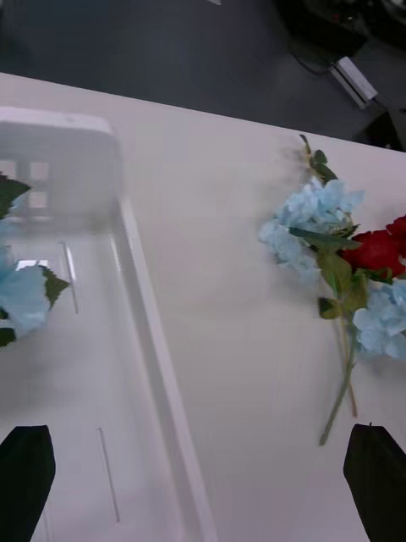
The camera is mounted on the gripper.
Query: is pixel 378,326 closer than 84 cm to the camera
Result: Yep.
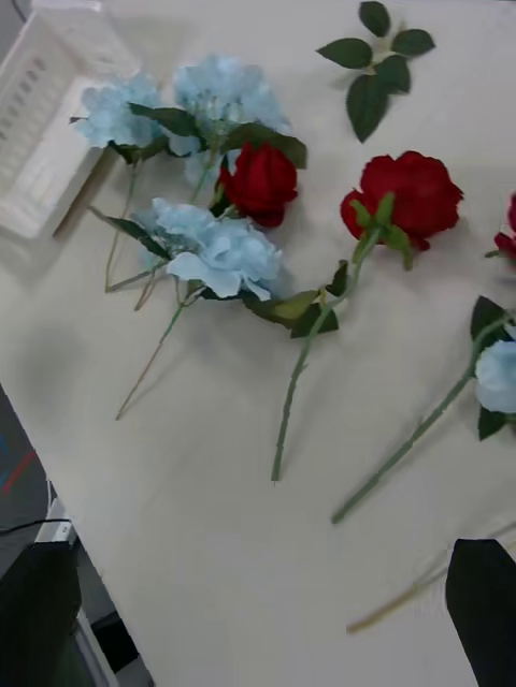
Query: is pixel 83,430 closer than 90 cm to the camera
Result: Yep.
